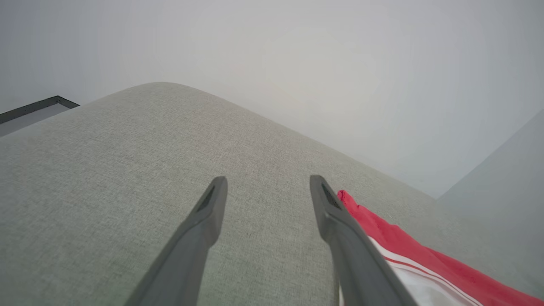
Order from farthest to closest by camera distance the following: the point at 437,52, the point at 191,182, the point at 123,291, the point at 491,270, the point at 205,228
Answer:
1. the point at 437,52
2. the point at 491,270
3. the point at 191,182
4. the point at 123,291
5. the point at 205,228

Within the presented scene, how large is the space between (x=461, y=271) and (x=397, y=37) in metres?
0.475

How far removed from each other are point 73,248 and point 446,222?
0.482 meters

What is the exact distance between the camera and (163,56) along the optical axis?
0.602 metres

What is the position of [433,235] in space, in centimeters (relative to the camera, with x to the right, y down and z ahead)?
(23.2, 12.8, 29.1)

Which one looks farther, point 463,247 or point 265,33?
point 265,33

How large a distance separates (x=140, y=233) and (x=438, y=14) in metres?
0.653

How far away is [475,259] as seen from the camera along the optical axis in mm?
285

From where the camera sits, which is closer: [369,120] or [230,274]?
[230,274]

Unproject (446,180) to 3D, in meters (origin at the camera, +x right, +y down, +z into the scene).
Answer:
(0.550, 0.106, 0.642)

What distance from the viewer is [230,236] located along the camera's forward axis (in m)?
0.185

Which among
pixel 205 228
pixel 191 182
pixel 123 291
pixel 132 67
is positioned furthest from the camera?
pixel 132 67

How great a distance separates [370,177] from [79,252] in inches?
15.02

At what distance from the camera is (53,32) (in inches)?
24.61

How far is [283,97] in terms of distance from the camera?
0.601 metres

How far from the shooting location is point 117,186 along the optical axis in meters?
0.184

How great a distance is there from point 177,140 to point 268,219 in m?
0.151

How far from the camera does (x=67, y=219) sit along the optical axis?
15.0 cm

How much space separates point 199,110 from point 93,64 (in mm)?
603

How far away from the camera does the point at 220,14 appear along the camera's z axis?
52.0cm

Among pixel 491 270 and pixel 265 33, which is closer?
pixel 491 270

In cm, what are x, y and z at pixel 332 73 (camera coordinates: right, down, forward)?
(15.8, -19.4, 54.6)

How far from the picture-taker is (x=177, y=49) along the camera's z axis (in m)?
0.584
